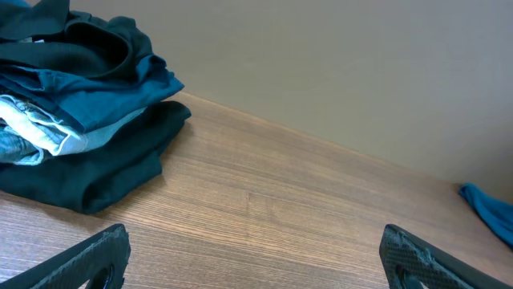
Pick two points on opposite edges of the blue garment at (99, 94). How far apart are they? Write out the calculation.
Real size ~ 19.4 cm
Opposite edges: (31, 100), (181, 88)
Apparent size = sqrt((181 - 31)**2 + (100 - 88)**2) = 150 px
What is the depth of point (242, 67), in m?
0.57
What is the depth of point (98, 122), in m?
0.25
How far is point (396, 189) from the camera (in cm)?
59.0
